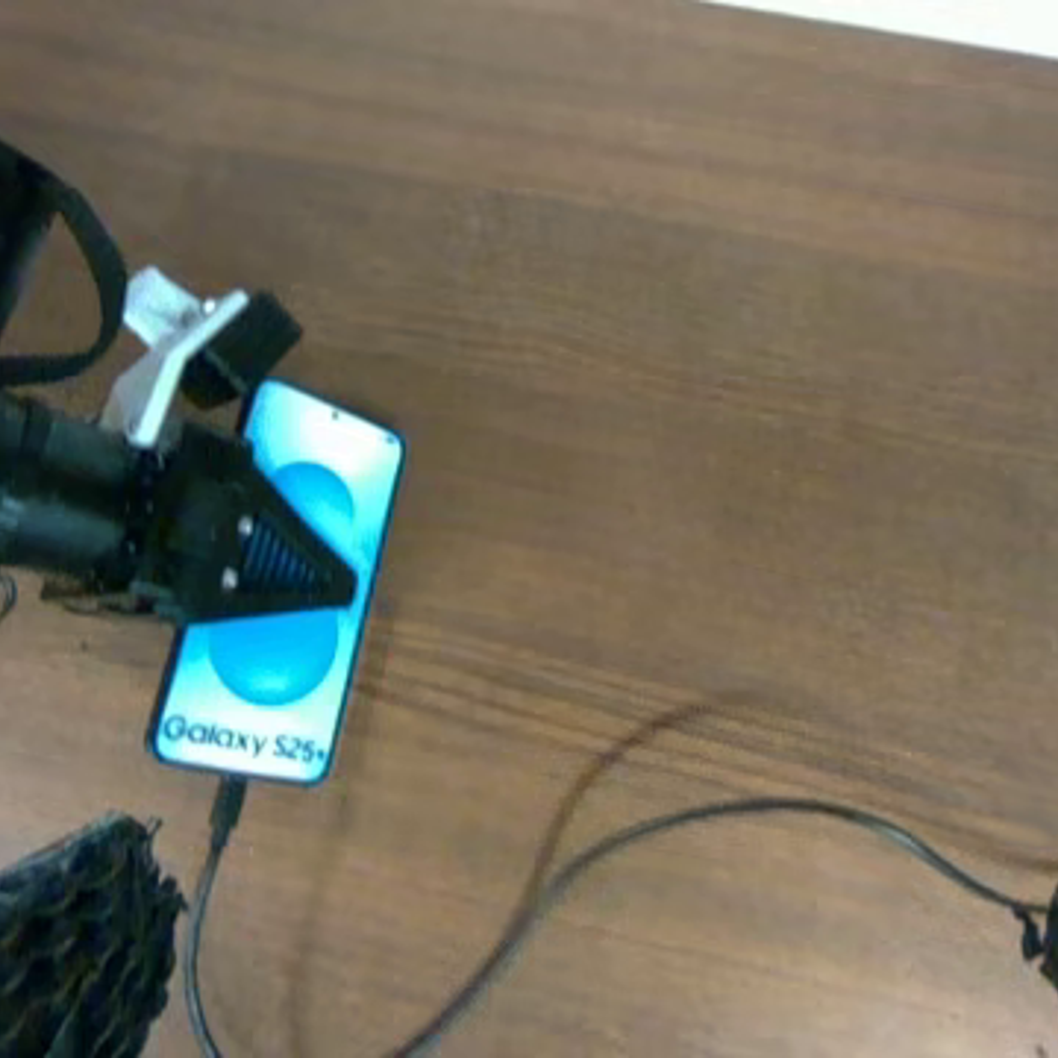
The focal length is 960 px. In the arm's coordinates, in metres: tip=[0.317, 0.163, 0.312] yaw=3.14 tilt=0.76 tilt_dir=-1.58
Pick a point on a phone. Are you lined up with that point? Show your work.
Phone: at (260, 671)
Spot straight below the gripper: (622, 857)
Gap right in the picture ≈ -0.148 m
Gap up in the picture ≈ 0.072 m
Picture right, in the arm's axes = (cos(yaw), sin(yaw)) = (cos(3.14), sin(3.14)) = (-1.000, 0.002)
Picture up, in the arm's axes = (-sin(yaw), cos(yaw)) = (-0.002, -1.000)
Move = gap right × picture right + gap up × picture up = -0.148 × (-1.000, 0.002) + 0.072 × (-0.002, -1.000) = (0.148, -0.072) m
New position = tip + move = (0.317, 0.163) + (0.148, -0.072) = (0.465, 0.091) m
Distance to move = √(0.148² + (-0.072)²) = 0.165 m
Lined up (within 0.02 m)? 0.165 ≥ 0.02, so no
